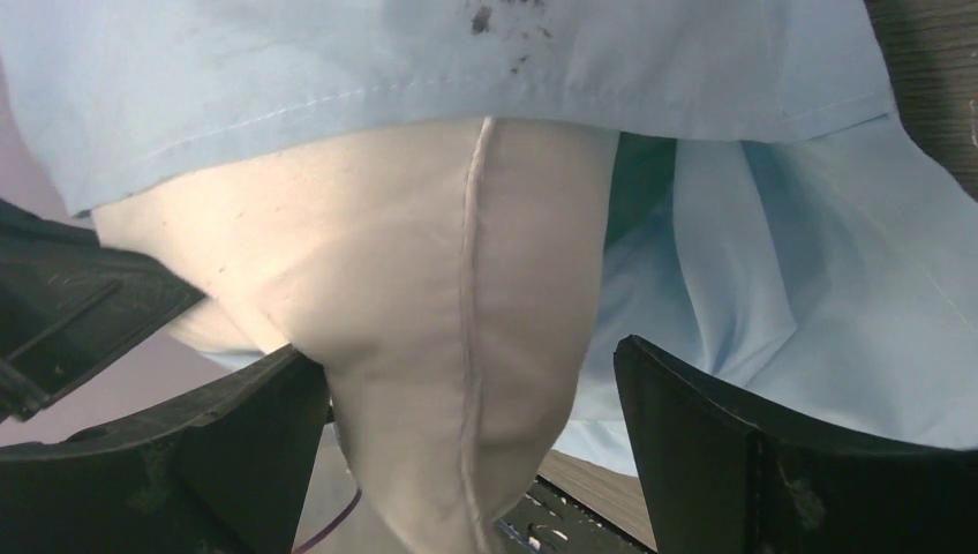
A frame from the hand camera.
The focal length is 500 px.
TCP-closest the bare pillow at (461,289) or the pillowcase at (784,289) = the bare pillow
